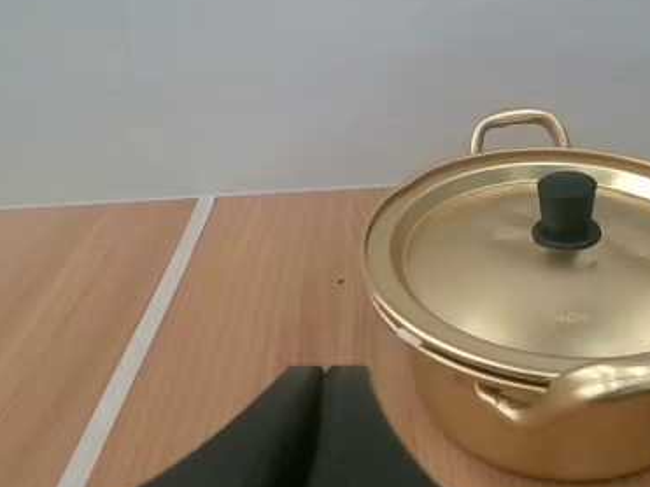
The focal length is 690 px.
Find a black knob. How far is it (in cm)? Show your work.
Location: (568, 226)
Opposite edges: (566, 170), (566, 247)
Span in pixels = 247 - 170 = 77 px
True span ~ 3.1 cm
Depth = focal length * true span / span in pixels = 690 * 3.1 / 77 = 27.8 cm
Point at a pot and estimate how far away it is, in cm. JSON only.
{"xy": [575, 296], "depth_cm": 25.0}
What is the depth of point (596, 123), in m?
0.476
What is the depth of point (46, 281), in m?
0.415
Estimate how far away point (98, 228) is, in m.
0.467
